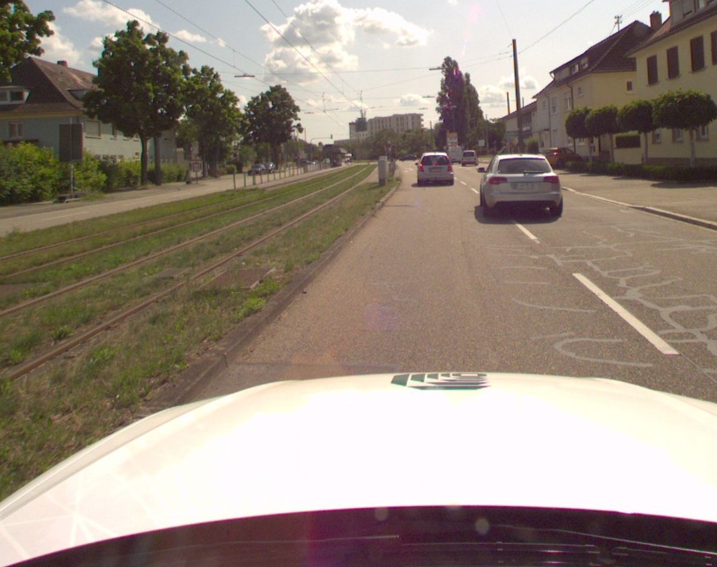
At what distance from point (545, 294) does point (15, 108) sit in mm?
51693

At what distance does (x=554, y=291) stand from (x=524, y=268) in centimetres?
128

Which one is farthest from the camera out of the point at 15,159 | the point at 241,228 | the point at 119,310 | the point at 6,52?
the point at 15,159

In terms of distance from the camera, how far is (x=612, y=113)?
28.7 meters

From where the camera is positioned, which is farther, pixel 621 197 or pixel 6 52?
pixel 6 52

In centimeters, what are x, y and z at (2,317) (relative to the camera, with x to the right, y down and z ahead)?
(-380, 28, 712)

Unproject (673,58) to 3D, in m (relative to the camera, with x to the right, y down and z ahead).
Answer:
(15.32, -10.51, 25.29)

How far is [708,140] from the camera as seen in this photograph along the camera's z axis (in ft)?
77.2

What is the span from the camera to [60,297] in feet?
26.2

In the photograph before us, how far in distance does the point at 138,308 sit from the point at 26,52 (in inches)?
962

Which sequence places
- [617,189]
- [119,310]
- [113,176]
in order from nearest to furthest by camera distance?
1. [119,310]
2. [617,189]
3. [113,176]

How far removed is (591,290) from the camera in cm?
633

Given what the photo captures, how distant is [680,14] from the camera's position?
2589 cm

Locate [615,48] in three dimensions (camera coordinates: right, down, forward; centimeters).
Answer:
(1893, -1666, 3873)

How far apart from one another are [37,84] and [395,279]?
5127cm

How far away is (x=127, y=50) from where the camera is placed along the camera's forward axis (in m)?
40.2

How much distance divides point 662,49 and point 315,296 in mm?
27975

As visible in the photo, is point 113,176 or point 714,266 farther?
point 113,176

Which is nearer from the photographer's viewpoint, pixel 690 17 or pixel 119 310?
pixel 119 310

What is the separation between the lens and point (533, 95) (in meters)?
54.9

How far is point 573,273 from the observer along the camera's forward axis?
721 centimetres

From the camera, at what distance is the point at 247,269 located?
340 inches

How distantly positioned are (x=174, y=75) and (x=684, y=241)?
41.1 meters
